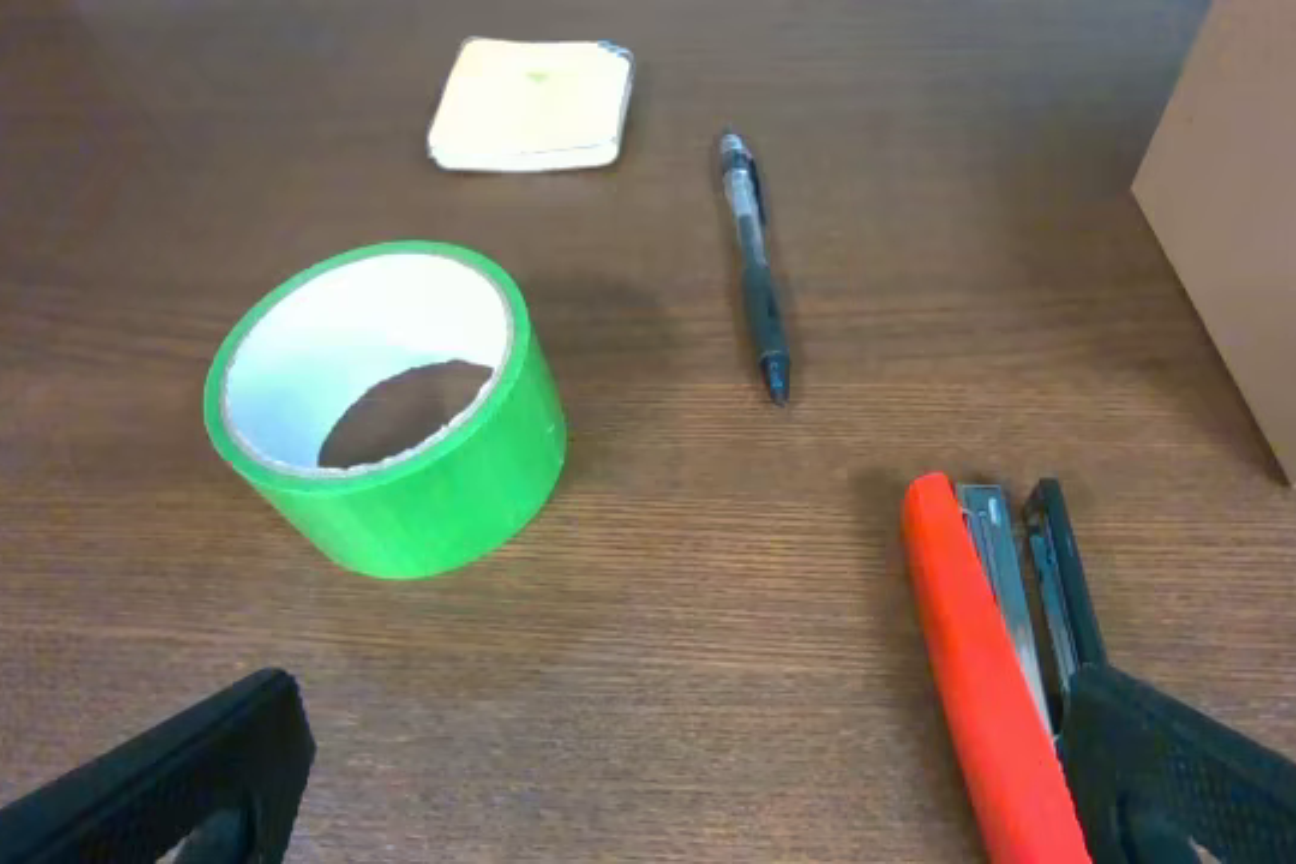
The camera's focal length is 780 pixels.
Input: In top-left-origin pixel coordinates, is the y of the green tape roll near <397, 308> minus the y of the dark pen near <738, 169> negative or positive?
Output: positive
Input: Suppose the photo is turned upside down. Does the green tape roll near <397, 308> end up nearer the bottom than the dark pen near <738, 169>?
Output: no
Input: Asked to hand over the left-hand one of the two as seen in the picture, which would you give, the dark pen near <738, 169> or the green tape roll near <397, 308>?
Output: the green tape roll
